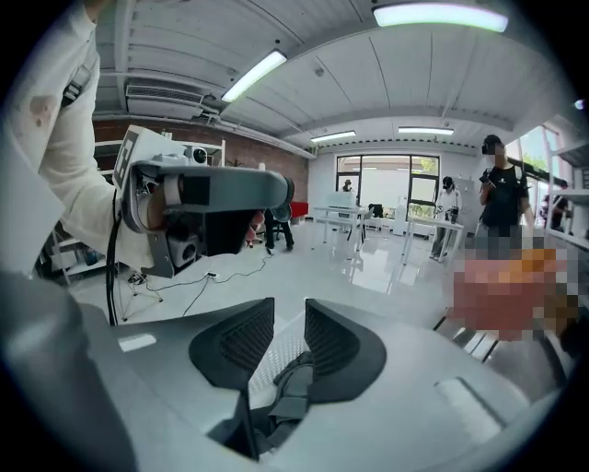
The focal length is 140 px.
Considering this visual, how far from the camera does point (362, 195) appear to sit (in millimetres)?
4604

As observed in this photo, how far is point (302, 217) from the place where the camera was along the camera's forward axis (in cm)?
505.3

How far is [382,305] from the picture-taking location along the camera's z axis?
110.4 cm

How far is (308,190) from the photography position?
569.8cm

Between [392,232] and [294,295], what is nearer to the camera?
[294,295]

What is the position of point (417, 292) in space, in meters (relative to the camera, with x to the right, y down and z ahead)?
(1.417, 0.692, 1.202)

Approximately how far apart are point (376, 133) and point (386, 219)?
258.9cm

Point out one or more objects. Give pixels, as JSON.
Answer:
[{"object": "grey garment", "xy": [293, 396]}]

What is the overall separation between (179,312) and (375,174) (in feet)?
18.487

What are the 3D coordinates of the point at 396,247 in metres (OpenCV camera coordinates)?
(2.241, 0.338, 2.620)

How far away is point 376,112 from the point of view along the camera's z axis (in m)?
2.048

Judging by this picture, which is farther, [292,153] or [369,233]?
[292,153]

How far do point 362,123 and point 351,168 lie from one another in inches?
76.06

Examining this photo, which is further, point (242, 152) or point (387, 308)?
point (242, 152)

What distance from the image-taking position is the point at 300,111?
2.520 m

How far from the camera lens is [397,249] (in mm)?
2507

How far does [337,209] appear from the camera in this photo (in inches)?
78.91

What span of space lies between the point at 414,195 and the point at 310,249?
4.000m
